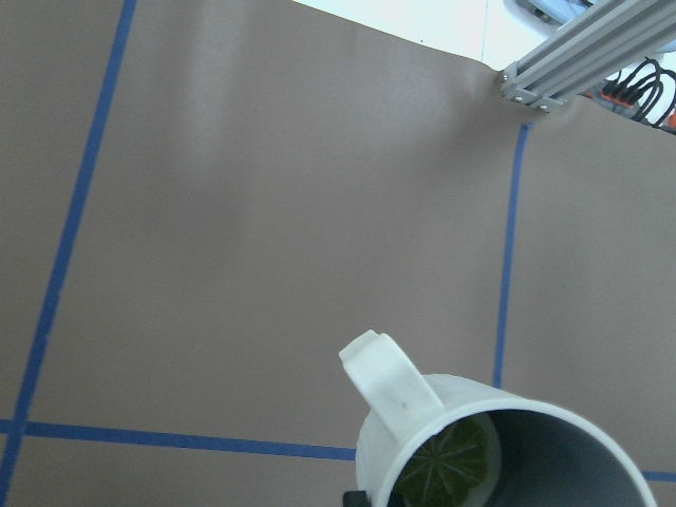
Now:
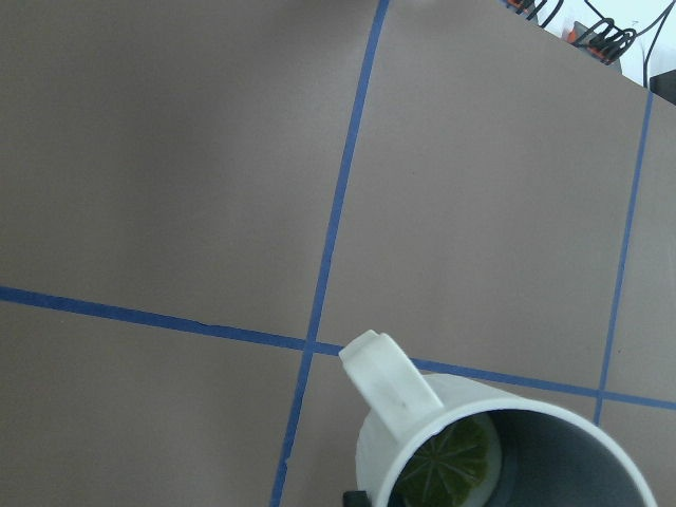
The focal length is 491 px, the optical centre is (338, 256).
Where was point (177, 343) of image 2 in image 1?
hidden
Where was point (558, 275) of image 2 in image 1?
out of view
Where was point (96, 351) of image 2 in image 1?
[318, 491]
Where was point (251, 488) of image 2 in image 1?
out of view
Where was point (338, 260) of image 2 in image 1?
[510, 379]
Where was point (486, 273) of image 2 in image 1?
[642, 373]
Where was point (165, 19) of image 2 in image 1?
[349, 186]
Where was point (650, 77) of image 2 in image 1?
out of view
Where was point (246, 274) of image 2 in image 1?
hidden
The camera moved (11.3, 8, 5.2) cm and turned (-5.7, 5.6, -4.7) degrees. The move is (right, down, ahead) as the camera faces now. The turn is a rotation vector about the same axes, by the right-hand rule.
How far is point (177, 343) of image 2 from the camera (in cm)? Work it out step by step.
In image 1: hidden, so can't triangulate
Depth by eye ≈ 39.8 cm
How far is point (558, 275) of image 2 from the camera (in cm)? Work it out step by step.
In image 1: out of view, so can't triangulate
Depth by eye ≈ 57.3 cm
